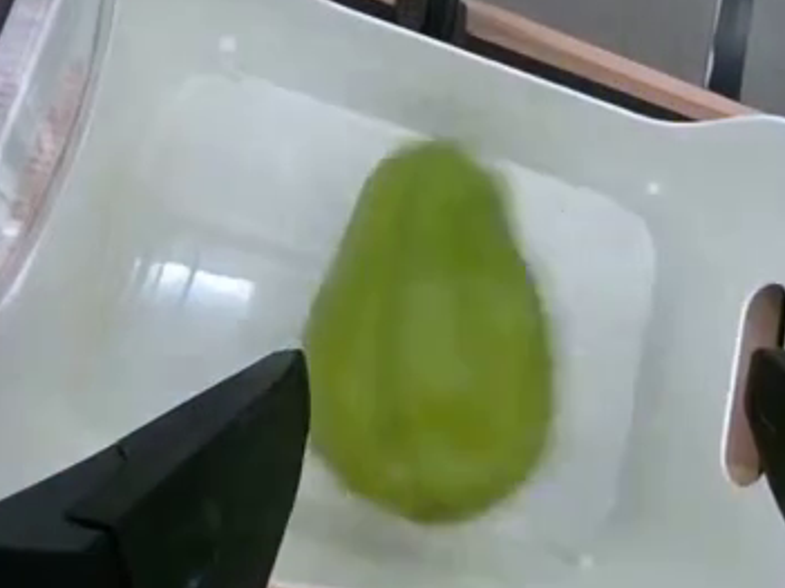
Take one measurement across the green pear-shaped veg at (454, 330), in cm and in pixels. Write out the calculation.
True span ≈ 6.3 cm
Endpoints: (304, 341), (543, 324)
Span in the image = √((543 − 304)² + (341 − 324)²) = 240 px
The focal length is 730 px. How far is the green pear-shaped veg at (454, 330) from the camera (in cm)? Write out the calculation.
Distance from the camera = focal length × true span ÷ span in the image = 730 × 6.3 ÷ 240 = 19.2 cm
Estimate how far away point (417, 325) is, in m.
0.18
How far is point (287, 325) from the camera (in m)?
0.23
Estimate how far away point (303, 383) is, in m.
0.10
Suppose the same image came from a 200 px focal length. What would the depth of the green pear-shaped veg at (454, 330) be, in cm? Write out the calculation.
Distance from the camera = focal length × true span ÷ span in the image = 200 × 6.3 ÷ 240 = 5.2 cm
